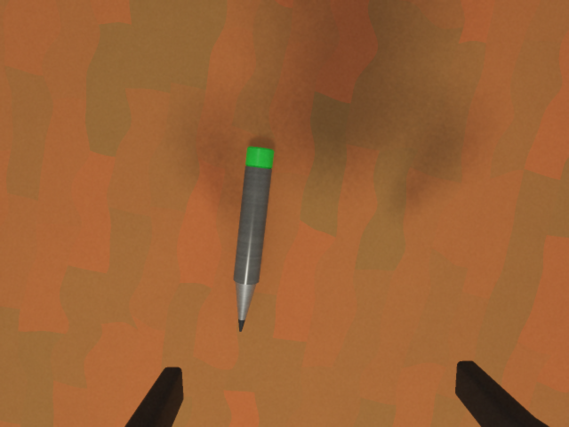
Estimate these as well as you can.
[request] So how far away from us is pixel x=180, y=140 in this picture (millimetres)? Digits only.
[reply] 226
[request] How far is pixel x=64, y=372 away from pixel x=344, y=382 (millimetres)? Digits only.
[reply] 212
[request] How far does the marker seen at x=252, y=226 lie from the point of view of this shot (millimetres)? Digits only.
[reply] 216
